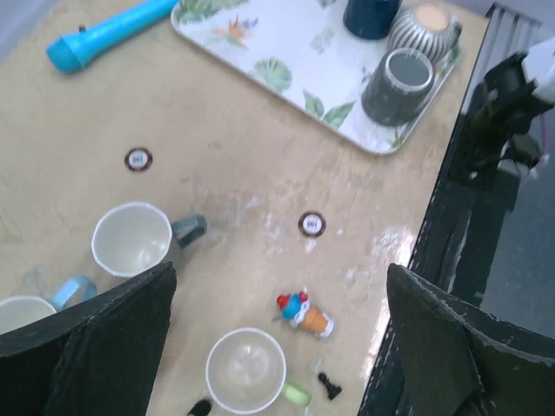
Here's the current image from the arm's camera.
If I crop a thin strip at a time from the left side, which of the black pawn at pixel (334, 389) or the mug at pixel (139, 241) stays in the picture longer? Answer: the black pawn
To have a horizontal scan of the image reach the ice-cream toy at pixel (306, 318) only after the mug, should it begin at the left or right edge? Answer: left
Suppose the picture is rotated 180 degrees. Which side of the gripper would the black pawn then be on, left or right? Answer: left
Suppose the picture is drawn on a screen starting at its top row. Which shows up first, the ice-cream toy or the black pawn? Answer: the ice-cream toy
